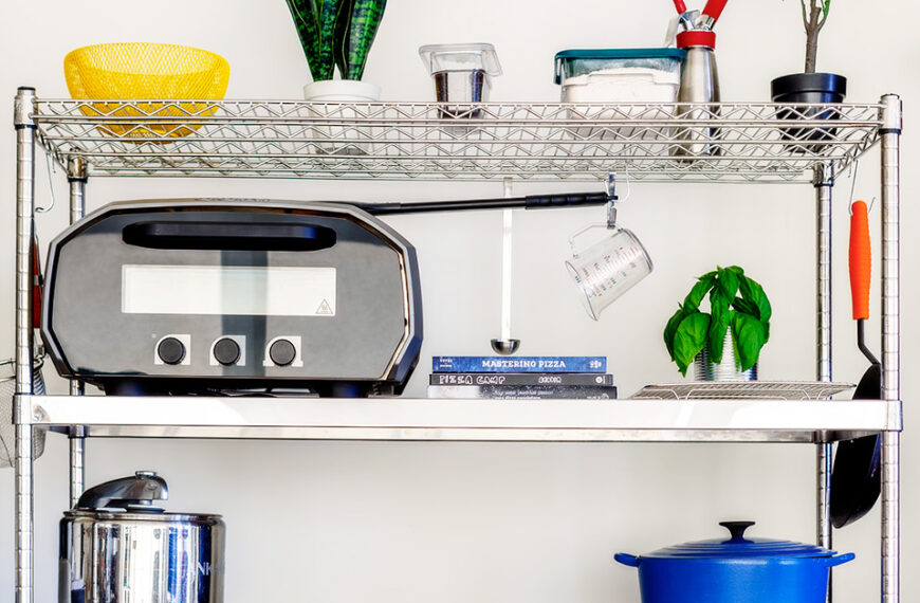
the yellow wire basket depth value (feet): 7.6
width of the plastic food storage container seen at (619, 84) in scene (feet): 0.6
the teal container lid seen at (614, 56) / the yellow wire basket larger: yellow wire basket
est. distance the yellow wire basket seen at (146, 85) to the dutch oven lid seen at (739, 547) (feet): 3.5
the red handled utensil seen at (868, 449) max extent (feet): 1.5
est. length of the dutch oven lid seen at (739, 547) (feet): 0.9
